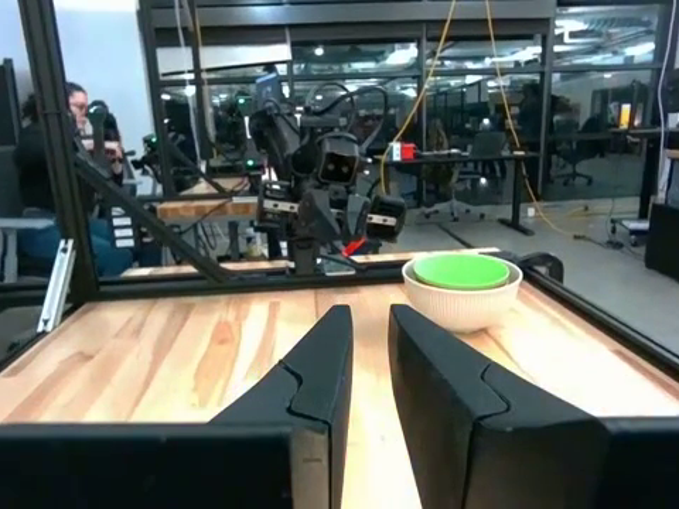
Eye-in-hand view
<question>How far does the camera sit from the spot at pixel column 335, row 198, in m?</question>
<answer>That's 0.590 m.</answer>
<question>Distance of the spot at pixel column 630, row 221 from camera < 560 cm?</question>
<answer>Yep.</answer>
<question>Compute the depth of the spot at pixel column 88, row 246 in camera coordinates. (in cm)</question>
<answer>It's 74.1 cm away.</answer>
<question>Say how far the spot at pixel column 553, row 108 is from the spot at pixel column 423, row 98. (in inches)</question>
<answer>About 51.6 in apart.</answer>
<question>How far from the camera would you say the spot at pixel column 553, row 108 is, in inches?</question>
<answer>Estimated at 181.5 in.</answer>
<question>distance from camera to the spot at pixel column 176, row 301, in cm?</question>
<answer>About 73.5 cm.</answer>
